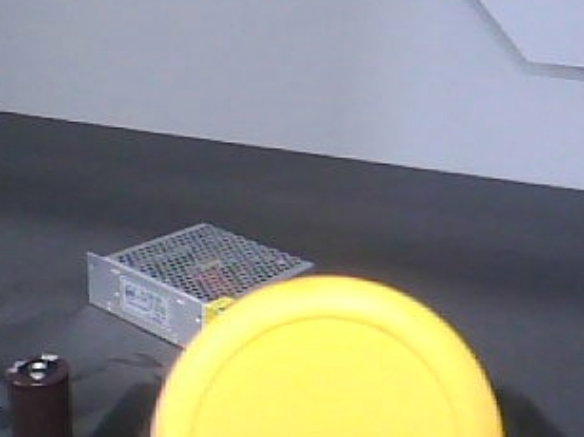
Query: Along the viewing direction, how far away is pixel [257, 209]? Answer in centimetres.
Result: 85.7 cm
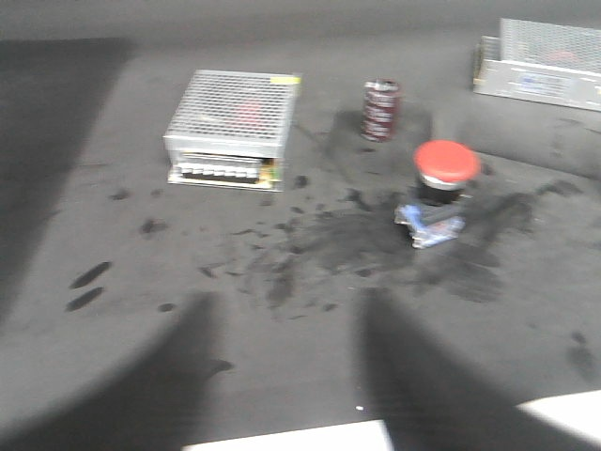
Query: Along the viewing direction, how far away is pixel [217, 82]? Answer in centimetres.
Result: 45.0 cm
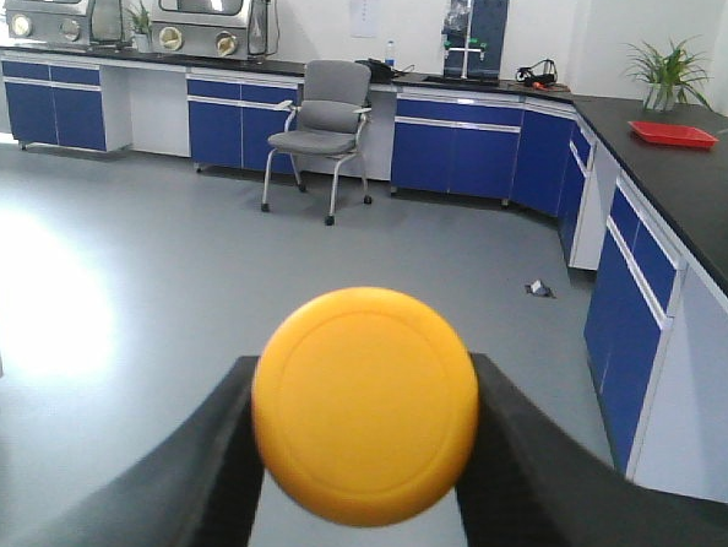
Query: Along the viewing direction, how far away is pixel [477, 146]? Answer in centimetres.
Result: 388.3 cm
